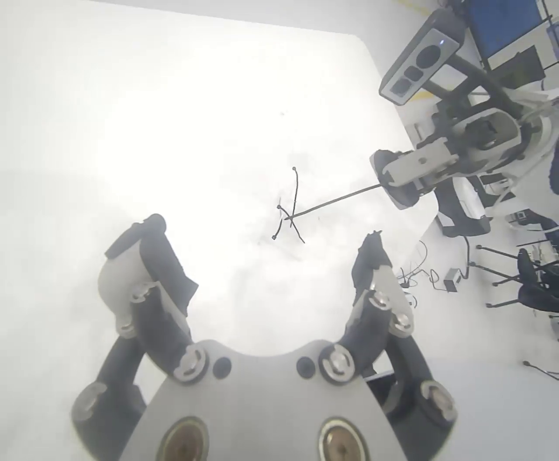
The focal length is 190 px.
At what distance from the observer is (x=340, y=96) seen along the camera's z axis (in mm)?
476

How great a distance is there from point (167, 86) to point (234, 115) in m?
0.098

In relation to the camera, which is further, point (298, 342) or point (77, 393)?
point (298, 342)

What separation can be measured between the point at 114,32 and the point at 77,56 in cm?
6.2

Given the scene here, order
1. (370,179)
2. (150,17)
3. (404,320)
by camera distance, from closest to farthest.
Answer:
(404,320) → (150,17) → (370,179)

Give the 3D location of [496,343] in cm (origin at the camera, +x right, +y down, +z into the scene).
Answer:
(265.5, 133.9, 226.8)

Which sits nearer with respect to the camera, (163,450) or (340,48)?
(163,450)

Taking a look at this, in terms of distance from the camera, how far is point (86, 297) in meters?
0.189

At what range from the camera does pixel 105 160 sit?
0.717 feet

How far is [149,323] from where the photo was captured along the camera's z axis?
68 mm

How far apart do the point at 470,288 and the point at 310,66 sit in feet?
9.835

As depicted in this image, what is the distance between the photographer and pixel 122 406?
6.0cm

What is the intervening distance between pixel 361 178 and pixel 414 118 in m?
2.636

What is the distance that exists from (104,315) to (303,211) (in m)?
0.298

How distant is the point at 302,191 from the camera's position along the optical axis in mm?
355

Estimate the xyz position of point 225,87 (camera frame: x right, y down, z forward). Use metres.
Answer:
(-0.071, -0.232, 0.318)

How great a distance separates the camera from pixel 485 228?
1.813m

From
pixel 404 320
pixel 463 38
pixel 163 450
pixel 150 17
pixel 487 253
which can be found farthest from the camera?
pixel 487 253

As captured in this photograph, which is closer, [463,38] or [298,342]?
[463,38]

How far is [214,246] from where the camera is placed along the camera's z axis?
258 millimetres

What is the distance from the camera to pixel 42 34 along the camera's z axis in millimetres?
213

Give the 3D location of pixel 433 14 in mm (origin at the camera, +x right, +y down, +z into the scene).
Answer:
(143, -186, 168)

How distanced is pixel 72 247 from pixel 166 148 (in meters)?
0.150
